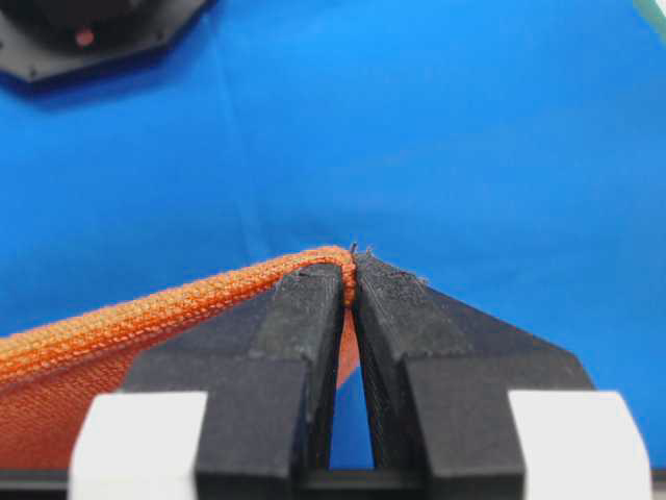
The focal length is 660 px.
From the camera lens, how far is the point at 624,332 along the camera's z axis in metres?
0.290

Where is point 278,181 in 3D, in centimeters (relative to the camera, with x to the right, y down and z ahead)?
(-2.3, -3.4, 35.1)

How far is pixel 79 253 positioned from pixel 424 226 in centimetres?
17.8

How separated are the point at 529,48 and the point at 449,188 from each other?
100mm

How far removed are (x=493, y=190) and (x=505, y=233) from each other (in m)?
0.026

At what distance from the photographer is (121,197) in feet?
1.170

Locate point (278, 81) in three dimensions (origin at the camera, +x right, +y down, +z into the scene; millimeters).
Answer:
(-24, -93, 375)

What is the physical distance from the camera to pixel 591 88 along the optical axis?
35.5cm

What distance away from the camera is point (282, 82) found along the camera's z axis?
375 mm

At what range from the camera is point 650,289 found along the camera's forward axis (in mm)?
298

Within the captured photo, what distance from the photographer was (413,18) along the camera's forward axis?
0.382 meters

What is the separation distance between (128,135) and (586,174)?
0.810 feet

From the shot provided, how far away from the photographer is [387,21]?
1.258ft

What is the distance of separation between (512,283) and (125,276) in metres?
0.189

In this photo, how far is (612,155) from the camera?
13.16 inches

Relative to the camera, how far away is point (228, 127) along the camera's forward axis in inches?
14.37

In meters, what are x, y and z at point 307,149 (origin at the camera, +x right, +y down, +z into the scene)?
(-0.007, -0.052, 0.357)

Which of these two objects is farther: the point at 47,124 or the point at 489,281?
the point at 47,124

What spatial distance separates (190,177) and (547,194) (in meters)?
0.185
